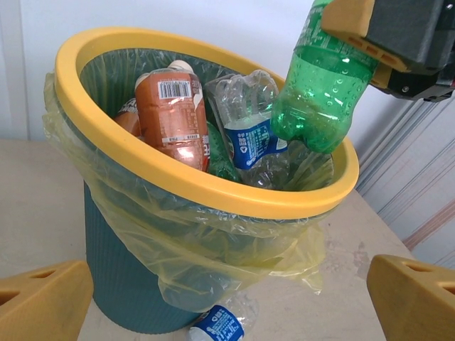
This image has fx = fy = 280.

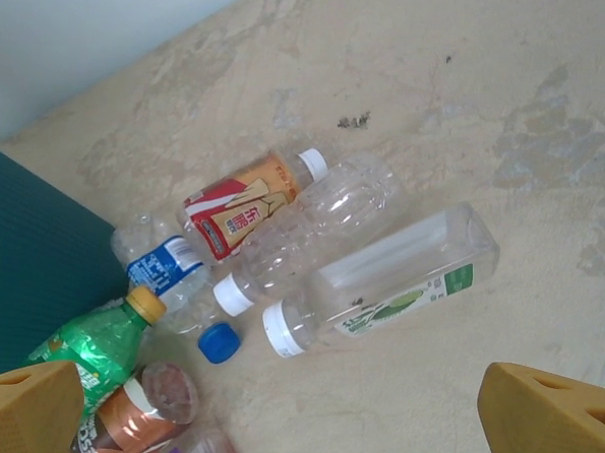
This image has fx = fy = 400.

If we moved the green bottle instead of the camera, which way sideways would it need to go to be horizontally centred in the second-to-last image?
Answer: left
